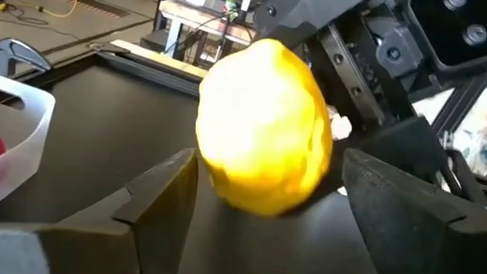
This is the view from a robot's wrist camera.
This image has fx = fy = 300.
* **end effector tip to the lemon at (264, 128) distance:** 2 cm
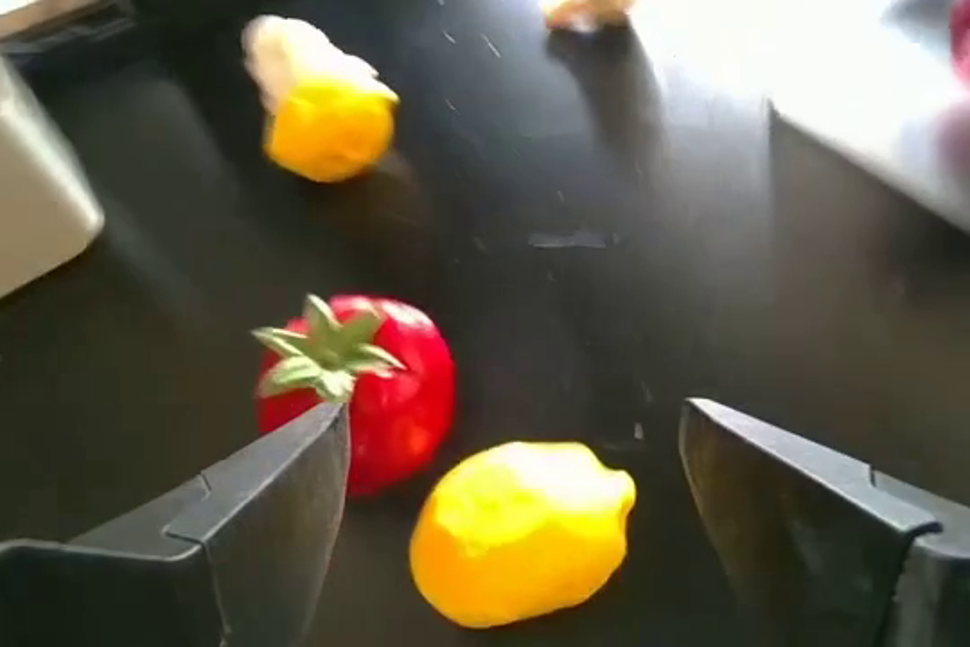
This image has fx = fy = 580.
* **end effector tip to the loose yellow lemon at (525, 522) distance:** 6 cm
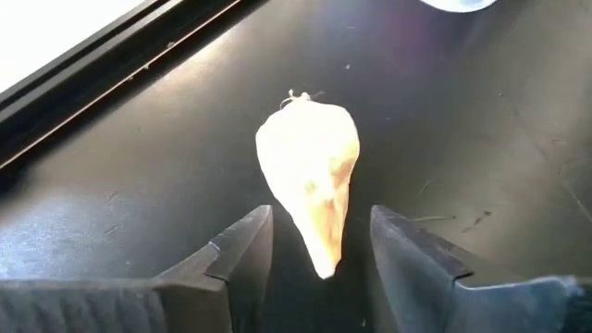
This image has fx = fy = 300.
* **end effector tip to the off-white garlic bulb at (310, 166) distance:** 2 cm
